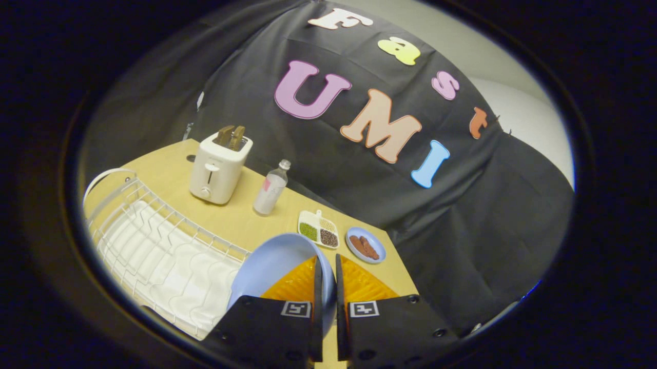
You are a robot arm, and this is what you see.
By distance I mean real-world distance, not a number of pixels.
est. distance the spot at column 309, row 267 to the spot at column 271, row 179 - 34.0 cm.
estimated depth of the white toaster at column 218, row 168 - 32.7 cm.
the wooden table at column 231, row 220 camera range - 38.1 cm.
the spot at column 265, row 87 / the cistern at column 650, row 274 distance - No cistern visible.
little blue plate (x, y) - column 366, row 244
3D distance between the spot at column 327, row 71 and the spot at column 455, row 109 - 74.1 cm.
